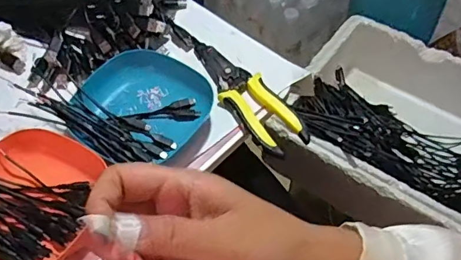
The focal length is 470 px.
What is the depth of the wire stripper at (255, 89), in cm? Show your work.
Opposite edges: (212, 46), (300, 140)
True span ~ 14.3 cm
Span in the image = sqrt((300 - 212)**2 + (140 - 46)**2) = 129 px
Depth = focal length * true span / span in the image = 470 * 14.3 / 129 = 52.1 cm
